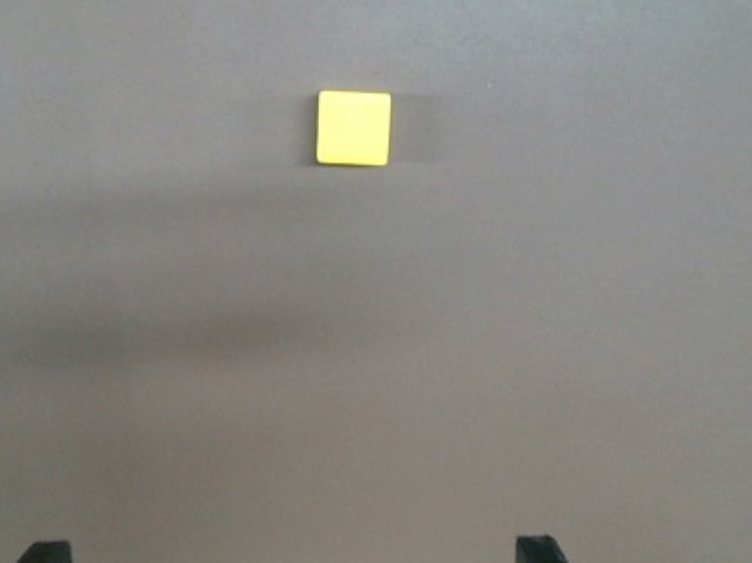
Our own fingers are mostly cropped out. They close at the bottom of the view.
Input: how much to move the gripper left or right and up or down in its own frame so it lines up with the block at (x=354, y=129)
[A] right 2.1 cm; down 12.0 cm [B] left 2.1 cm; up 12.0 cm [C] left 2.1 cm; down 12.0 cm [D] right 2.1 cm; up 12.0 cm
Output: [D]
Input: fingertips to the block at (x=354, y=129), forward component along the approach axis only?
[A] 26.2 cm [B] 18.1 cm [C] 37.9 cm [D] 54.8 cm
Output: [C]
